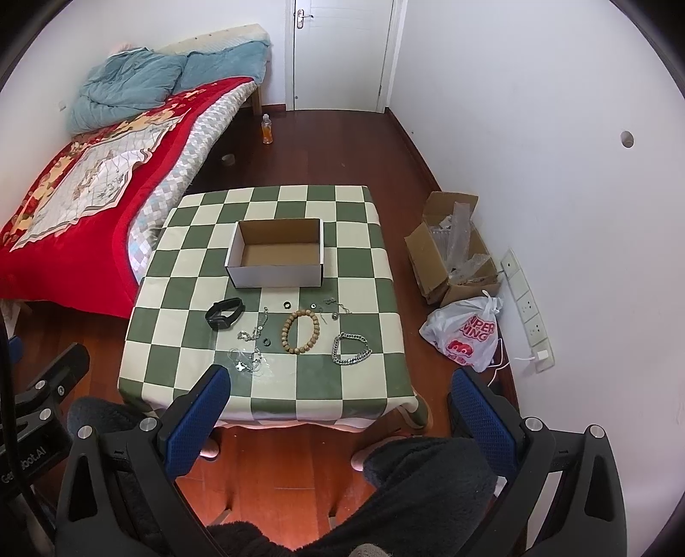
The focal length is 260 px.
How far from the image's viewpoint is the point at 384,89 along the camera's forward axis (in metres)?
1.885

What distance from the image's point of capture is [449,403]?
0.802 metres

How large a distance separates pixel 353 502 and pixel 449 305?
0.749 m

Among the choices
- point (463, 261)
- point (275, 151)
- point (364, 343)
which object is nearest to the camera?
point (364, 343)

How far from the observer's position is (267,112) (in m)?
1.993

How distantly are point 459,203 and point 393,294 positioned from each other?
0.694 metres

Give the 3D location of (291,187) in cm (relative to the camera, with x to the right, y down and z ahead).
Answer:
(-13.4, -28.7, 67.9)

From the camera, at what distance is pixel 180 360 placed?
41.1 cm

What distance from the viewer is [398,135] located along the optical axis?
1853mm

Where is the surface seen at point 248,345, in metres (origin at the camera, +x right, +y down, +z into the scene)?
(-0.164, 0.096, 0.442)

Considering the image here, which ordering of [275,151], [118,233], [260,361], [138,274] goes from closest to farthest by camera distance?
[260,361] → [118,233] → [138,274] → [275,151]

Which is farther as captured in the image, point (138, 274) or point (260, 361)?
point (138, 274)

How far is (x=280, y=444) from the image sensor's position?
0.714m

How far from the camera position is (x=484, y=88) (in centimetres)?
74.2

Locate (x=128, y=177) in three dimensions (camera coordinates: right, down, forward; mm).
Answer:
(-703, -378, 599)

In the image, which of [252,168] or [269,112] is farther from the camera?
[269,112]

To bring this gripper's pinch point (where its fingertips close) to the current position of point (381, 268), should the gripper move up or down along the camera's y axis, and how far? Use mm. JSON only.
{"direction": "up", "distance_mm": 85}

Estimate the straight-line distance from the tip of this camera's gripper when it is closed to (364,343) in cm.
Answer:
33.9

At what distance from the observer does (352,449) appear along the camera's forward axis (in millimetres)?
726

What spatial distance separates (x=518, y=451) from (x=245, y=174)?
1.681m

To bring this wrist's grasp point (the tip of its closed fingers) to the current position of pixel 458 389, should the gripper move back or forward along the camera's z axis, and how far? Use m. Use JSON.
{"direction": "back", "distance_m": 0.030}

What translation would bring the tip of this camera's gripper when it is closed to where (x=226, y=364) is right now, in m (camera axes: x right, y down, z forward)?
(-0.199, 0.090, 0.289)

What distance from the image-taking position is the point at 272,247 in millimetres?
559

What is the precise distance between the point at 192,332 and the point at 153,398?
0.153 m

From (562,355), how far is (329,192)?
0.834 meters

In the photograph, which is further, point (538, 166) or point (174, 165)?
point (174, 165)

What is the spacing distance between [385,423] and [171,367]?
665 mm
